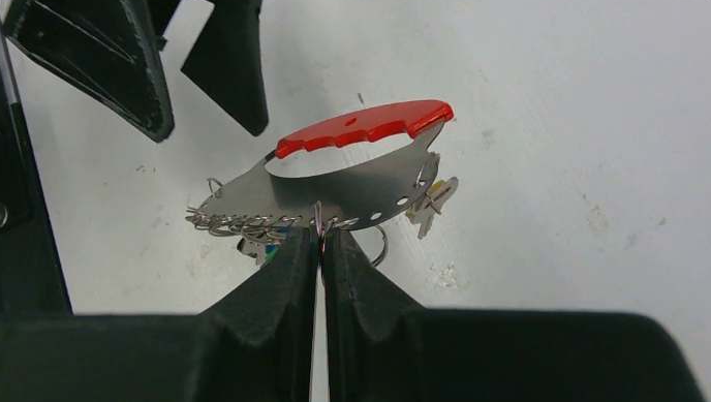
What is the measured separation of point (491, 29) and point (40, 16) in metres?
0.40

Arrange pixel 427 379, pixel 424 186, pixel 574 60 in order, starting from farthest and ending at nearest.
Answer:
pixel 574 60
pixel 424 186
pixel 427 379

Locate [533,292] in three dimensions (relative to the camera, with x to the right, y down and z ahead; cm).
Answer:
(15.7, 8.1, 40.8)

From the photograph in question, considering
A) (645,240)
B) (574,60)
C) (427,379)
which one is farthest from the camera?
(574,60)

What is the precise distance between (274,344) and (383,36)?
443 millimetres

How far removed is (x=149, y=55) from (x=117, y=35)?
1.8 centimetres

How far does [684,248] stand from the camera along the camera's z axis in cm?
40.7

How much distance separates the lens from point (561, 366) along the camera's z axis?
33 mm

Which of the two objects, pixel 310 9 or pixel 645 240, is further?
pixel 310 9

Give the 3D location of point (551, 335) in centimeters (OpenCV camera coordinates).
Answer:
(1.4, 1.0, 3.4)

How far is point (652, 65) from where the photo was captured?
0.44 metres

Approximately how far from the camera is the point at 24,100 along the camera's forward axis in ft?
1.56

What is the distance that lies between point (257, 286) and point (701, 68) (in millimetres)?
508

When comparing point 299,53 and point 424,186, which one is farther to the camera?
point 299,53

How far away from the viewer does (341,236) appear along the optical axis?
13.0 cm

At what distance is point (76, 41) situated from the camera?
0.20m

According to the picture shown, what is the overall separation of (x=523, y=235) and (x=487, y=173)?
65 millimetres

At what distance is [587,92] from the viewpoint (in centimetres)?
43.7

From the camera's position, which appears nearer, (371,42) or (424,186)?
(424,186)

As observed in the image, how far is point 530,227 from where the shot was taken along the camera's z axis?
1.371 feet

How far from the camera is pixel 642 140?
426 mm

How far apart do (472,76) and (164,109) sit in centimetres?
33.3

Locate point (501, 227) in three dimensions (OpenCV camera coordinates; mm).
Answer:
(133, 24, 419)
